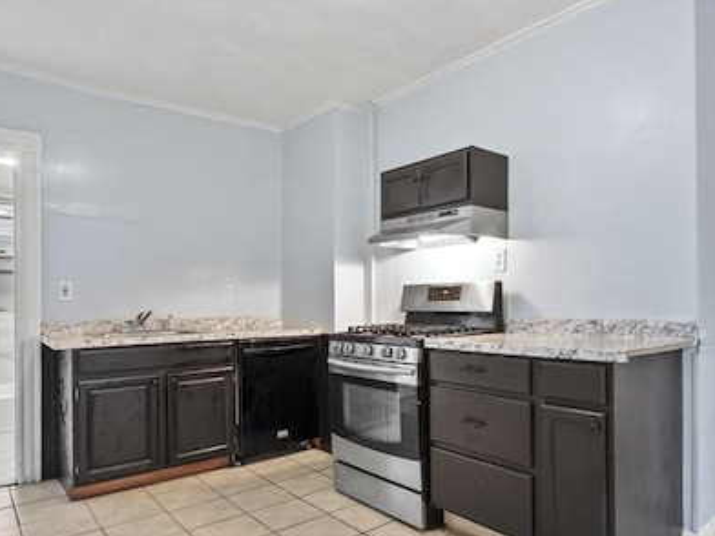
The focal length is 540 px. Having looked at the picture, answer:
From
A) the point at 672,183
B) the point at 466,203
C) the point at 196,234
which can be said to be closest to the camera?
the point at 672,183

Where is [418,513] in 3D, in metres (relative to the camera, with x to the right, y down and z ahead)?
(0.30, 1.17, 2.51)

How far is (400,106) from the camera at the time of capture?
3948mm

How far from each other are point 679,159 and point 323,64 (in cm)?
221

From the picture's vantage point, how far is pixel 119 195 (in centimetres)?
403

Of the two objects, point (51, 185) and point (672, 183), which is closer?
point (672, 183)

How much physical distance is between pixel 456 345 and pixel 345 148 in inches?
88.3

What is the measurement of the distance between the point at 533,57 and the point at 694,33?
843 mm

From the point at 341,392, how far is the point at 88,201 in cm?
222

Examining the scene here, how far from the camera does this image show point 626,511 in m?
1.83

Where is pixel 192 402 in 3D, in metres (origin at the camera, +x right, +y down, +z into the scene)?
(-1.01, 0.85, 3.48)

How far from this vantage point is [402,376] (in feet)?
8.60

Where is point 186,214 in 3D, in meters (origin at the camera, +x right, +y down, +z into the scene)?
(-1.26, -0.39, 4.28)

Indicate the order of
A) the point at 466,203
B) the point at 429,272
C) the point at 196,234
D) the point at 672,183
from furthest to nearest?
the point at 196,234
the point at 429,272
the point at 466,203
the point at 672,183

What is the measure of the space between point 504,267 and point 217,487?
213cm

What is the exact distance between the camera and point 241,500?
3.03 metres

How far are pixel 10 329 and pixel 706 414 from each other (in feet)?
20.6

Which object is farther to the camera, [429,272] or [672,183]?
[429,272]

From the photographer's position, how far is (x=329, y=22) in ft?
9.96

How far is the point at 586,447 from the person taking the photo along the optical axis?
1.87m

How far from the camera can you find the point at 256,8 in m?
2.91

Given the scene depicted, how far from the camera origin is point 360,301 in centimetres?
413

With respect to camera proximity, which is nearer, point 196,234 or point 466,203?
point 466,203
